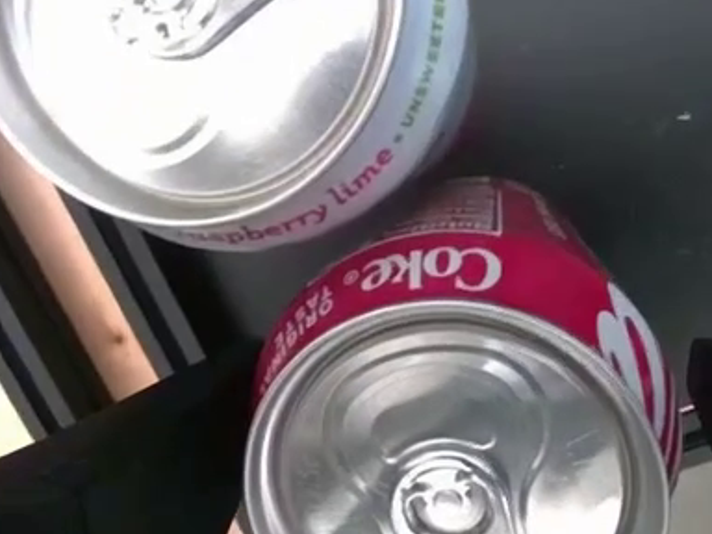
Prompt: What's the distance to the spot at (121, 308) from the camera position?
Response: 206 millimetres, roughly.

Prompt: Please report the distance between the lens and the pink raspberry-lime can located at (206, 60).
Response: Its depth is about 71 millimetres.

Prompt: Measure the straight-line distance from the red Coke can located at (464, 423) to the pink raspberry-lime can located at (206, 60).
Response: Straight line: 54 millimetres.

